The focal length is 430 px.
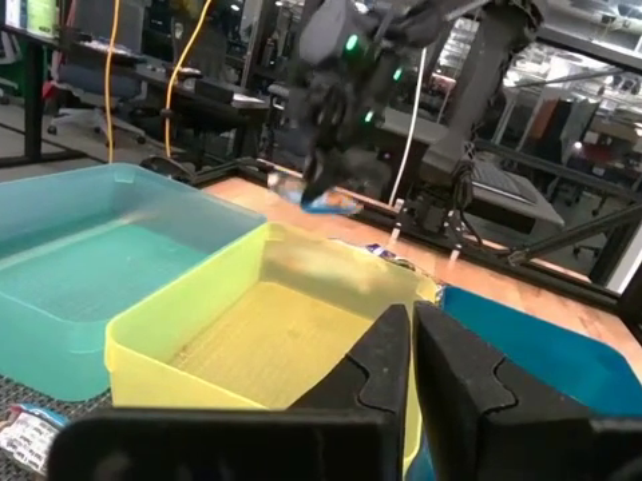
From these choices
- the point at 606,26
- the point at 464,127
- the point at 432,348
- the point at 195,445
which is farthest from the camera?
the point at 606,26

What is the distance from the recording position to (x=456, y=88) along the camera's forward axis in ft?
2.240

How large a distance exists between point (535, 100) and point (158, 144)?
256.6cm

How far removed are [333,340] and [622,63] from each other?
313.0 cm

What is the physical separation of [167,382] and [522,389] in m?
0.211

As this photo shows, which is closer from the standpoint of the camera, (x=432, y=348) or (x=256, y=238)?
(x=432, y=348)

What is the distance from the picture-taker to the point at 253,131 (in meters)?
2.096

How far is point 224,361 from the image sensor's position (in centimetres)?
33.6

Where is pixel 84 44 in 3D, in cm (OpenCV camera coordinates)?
(-104.5, -87.2, 201.2)

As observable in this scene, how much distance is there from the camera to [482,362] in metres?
0.069

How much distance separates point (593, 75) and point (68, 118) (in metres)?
3.570

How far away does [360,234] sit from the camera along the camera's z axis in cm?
71.6

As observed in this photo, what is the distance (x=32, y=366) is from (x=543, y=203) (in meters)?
1.161

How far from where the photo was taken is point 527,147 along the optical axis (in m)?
2.890

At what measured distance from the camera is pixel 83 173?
1.496 feet

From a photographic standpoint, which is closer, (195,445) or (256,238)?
(195,445)

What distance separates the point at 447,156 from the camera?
0.696 metres

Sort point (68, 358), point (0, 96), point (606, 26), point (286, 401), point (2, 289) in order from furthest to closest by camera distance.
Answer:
1. point (0, 96)
2. point (606, 26)
3. point (2, 289)
4. point (286, 401)
5. point (68, 358)

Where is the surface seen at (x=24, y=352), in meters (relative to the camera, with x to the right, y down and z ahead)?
(-0.169, 0.064, 0.261)

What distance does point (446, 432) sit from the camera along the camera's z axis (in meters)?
0.072

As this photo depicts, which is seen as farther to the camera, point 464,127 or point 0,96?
point 0,96

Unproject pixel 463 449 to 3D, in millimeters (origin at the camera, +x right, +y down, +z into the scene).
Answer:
(22, 32, 63)

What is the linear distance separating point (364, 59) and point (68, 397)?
0.405 m
